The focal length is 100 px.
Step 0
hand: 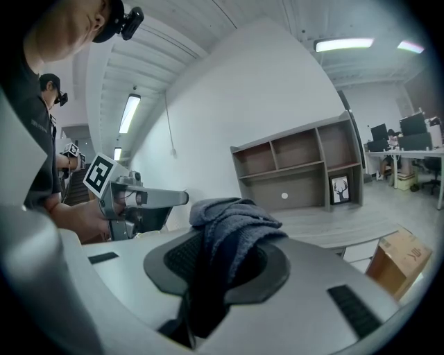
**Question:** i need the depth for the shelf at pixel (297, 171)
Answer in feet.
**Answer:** 2.3 ft

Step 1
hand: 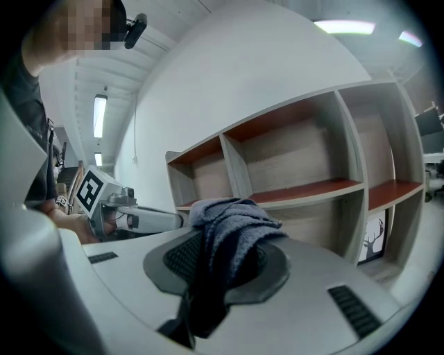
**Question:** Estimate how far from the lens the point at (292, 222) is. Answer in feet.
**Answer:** 1.0 ft

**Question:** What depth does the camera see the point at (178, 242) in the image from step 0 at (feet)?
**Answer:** 0.2 ft

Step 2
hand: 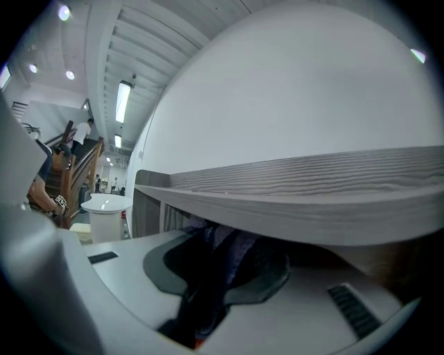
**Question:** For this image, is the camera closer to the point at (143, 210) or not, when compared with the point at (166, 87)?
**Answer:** yes

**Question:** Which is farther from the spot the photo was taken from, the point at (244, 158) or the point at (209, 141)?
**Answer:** the point at (209, 141)

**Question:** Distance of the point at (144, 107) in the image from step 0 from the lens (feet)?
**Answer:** 5.9 ft

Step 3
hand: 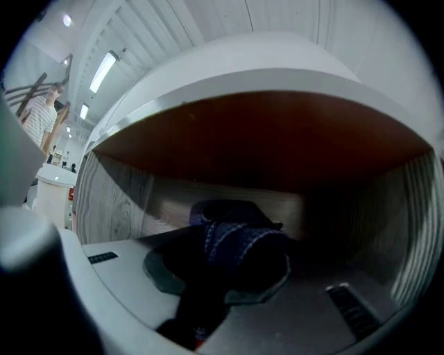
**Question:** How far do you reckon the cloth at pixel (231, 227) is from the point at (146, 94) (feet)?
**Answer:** 2.7 ft

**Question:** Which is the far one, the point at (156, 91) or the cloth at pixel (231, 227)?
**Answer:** the point at (156, 91)

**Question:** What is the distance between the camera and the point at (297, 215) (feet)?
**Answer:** 0.4 ft

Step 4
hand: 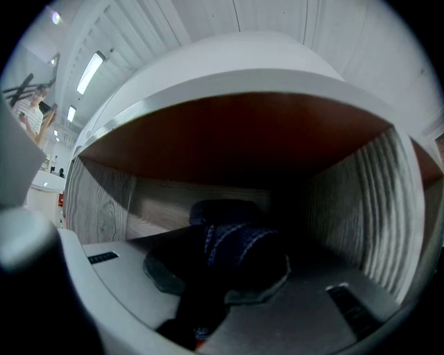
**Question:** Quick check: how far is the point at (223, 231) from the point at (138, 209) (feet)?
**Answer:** 0.7 ft

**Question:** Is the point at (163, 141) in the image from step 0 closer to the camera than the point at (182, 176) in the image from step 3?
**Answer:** no

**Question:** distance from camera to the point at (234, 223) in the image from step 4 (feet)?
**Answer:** 0.3 ft

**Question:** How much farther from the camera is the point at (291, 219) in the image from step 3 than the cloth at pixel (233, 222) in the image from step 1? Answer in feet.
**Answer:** 0.1 ft

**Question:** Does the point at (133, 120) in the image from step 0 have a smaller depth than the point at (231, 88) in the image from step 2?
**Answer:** no

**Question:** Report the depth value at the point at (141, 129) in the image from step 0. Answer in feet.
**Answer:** 8.2 ft

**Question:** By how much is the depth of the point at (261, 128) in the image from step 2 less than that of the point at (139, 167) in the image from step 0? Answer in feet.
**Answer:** 8.9 ft

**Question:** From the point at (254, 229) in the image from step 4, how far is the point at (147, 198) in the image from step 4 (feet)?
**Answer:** 0.7 ft

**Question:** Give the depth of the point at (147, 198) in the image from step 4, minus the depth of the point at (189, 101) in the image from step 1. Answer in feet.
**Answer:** -1.2 ft

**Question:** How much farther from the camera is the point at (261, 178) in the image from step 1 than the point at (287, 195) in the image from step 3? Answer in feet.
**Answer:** 0.8 ft

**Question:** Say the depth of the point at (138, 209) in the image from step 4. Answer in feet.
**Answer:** 0.6 ft

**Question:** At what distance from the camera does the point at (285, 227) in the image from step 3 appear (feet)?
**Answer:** 0.4 ft

